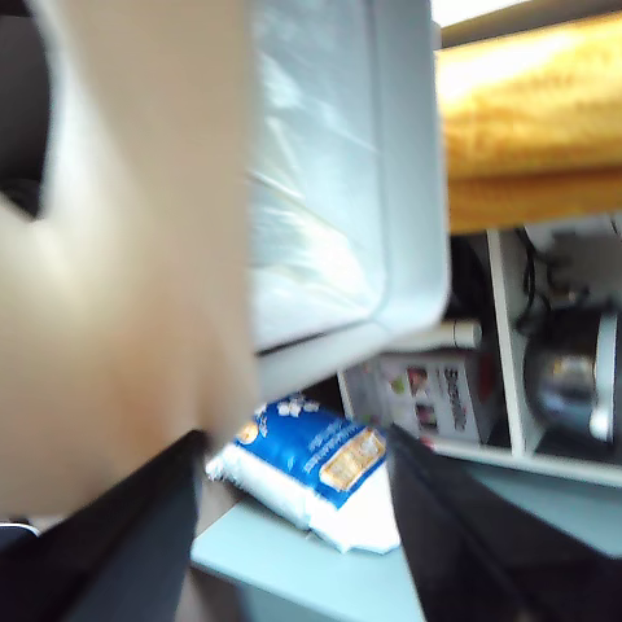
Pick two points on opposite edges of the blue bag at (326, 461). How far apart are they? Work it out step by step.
Actual size ≈ 21.2 cm
Opposite edges: (292, 523), (350, 420)
Size in the image = sqrt((350 - 292)^2 + (523 - 420)^2) = 118 px
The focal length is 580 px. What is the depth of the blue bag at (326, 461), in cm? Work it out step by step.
Distance = focal length * actual size / size in the image = 580 * 21.2 / 118 = 104.2 cm
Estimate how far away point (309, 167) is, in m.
0.280
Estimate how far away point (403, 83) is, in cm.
28.1
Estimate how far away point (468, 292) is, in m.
1.024
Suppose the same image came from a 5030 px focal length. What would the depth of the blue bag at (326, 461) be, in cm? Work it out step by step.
Distance = focal length * actual size / size in the image = 5030 * 21.2 / 118 = 903.7 cm
